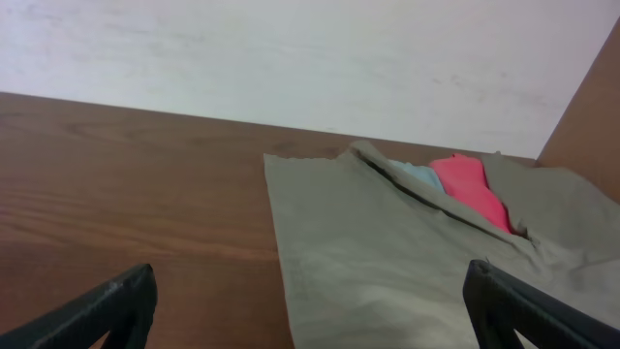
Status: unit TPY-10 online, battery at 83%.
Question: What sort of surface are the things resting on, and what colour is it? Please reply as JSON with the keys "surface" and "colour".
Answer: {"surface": "wooden table", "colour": "brown"}

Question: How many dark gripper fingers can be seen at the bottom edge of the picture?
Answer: Two dark gripper fingers can be seen at the bottom edge.

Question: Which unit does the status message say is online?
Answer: The status message says unit TPY-10 is online.

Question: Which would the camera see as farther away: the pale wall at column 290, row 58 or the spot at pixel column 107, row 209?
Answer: The pale wall at column 290, row 58.

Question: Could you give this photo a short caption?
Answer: Cloths on a wooden table

